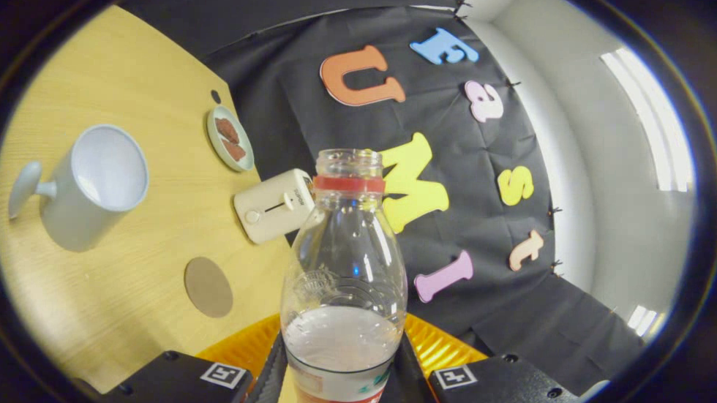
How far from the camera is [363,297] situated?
85 mm

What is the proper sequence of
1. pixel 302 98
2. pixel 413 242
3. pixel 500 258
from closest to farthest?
pixel 302 98 < pixel 413 242 < pixel 500 258

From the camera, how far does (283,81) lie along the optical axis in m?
0.771

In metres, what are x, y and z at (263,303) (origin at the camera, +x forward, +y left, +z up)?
(0.371, 0.171, -0.209)

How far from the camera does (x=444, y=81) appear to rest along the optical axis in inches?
36.10

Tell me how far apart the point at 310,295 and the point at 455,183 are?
3.165 ft

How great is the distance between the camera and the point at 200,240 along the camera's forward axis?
288mm

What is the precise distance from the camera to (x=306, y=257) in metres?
0.090

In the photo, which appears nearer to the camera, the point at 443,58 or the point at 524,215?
the point at 443,58

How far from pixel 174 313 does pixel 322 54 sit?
103.5 cm

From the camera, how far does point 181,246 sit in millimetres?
242

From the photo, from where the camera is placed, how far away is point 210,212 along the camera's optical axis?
34.9 centimetres

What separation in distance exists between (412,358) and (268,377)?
2.38 inches

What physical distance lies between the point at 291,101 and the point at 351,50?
1.242ft

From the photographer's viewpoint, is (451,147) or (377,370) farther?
(451,147)

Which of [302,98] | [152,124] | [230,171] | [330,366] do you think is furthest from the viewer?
[302,98]

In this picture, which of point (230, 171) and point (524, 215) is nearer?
point (230, 171)

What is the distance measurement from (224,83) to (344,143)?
541 mm

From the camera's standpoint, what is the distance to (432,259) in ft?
3.050

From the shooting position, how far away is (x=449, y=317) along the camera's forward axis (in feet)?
3.207

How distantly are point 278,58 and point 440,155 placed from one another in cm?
78.8

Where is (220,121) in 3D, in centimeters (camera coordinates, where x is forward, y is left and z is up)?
(50.5, 34.2, 24.1)

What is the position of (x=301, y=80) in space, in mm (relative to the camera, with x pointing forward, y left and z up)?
(786, 203, 535)
